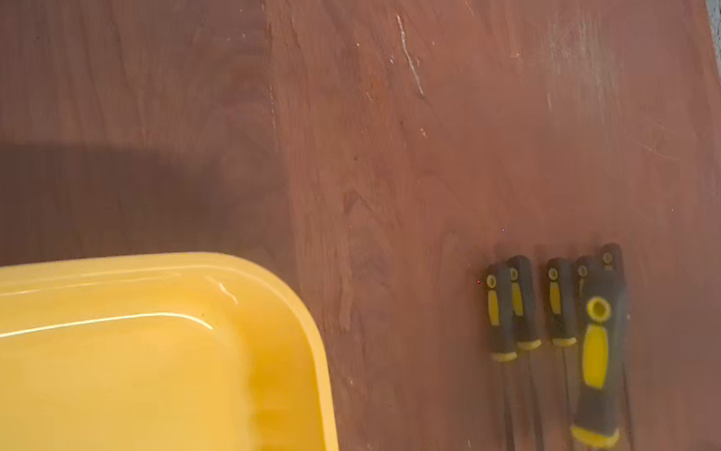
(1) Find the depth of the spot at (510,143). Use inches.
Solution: About 16.3 inches.
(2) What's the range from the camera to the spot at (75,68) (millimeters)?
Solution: The spot at (75,68) sits about 277 millimeters away.
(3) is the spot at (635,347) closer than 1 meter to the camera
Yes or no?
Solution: yes
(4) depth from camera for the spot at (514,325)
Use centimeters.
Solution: Looks like 37.9 centimeters.
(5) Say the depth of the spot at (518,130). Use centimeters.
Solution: Roughly 42.1 centimeters.
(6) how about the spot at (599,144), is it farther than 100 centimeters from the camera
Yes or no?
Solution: no
